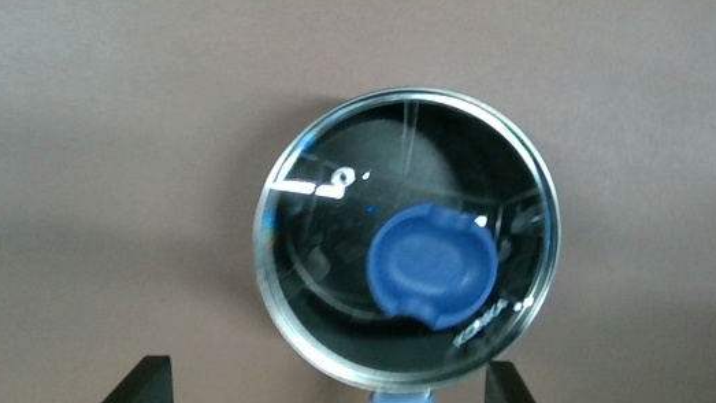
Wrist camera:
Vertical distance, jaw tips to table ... 8.4 inches
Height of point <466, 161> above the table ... 1.1 inches
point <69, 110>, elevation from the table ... 0.0 inches
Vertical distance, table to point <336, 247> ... 1.6 inches
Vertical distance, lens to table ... 14.6 inches
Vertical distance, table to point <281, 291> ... 3.2 inches
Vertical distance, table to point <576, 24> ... 0.0 inches
